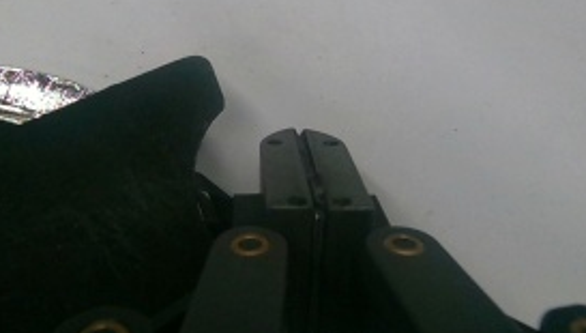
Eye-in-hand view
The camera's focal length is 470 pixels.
How far back from the lens is the cloth at [181, 89]? Round it. -> around 10 cm
For this photo, is the surface at [374, 134] or the surface at [241, 295] closer to the camera? -> the surface at [241, 295]
Let me know the depth of the surface at [561, 71]. Round it. -> around 14 cm
How far is the cloth at [181, 89] away from the surface at [241, 295]? Round it. -> around 5 cm
The surface at [132, 44] from the surface at [561, 71], distance? Round it. -> around 13 cm
